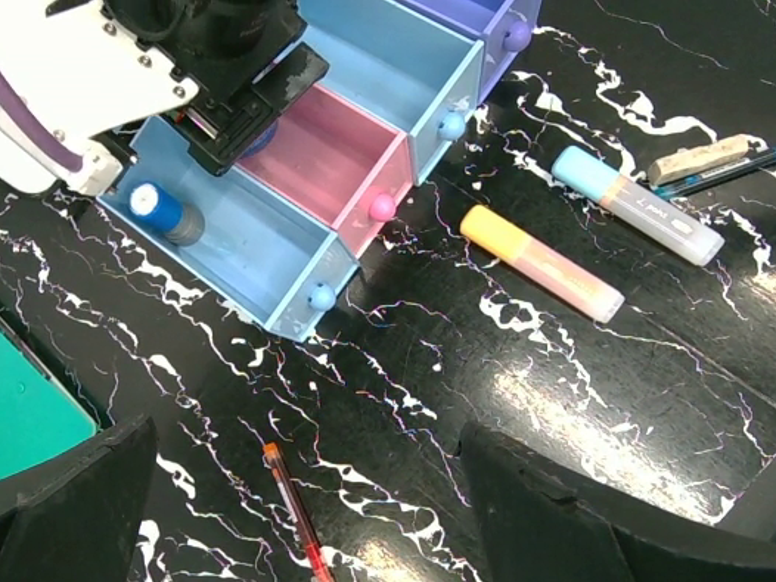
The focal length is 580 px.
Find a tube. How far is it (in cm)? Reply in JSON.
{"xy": [484, 227], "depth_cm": 39.5}
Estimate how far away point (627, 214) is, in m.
0.381
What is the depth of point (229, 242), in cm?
45.1
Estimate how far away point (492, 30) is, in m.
0.354
